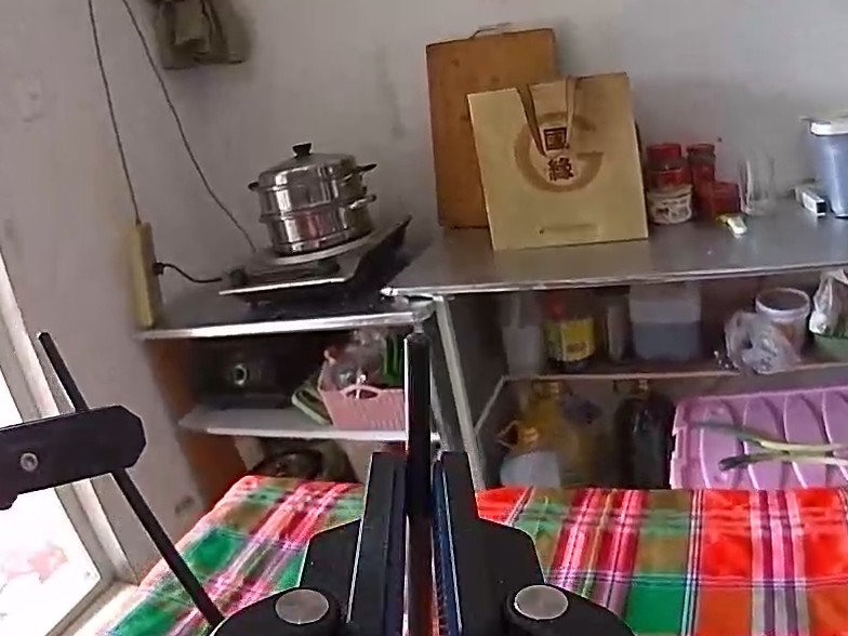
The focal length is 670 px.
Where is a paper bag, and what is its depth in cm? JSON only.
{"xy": [562, 173], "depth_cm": 123.4}
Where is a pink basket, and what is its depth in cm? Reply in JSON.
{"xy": [358, 408], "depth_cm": 134.8}
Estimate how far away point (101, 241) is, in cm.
138.3
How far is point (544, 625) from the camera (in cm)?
7.4
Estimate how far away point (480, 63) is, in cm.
144.6
